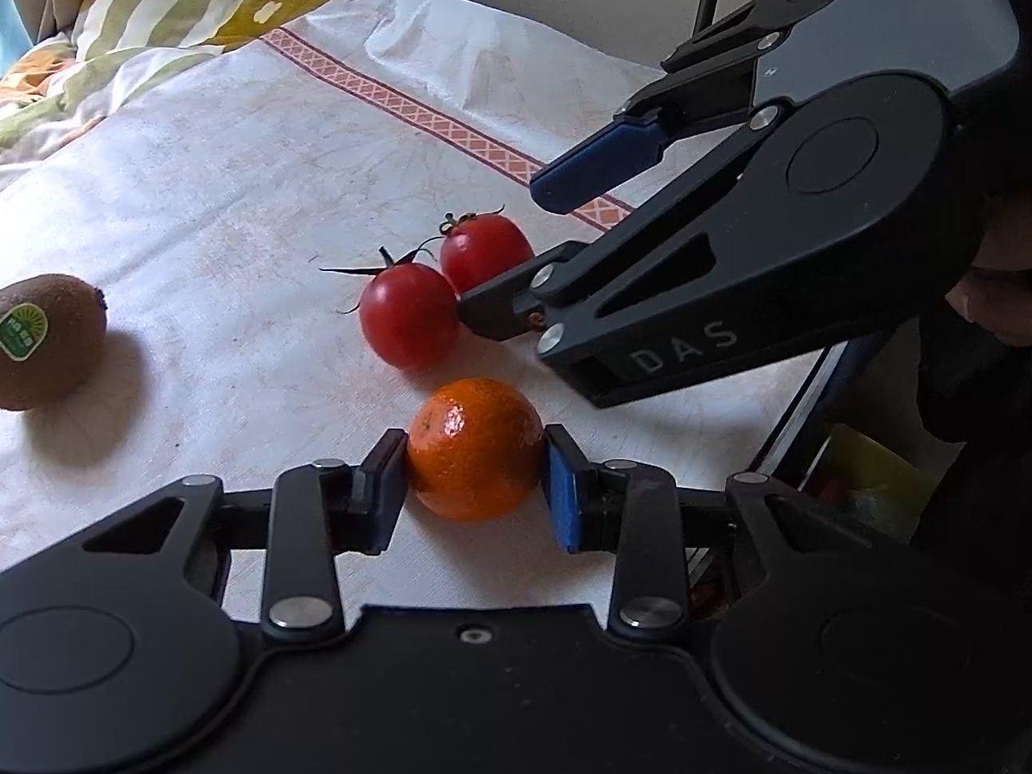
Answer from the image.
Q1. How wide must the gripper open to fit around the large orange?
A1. around 0.031 meters

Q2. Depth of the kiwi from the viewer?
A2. around 0.167 meters

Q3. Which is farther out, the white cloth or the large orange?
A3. the white cloth

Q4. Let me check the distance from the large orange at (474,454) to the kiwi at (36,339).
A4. around 0.160 meters

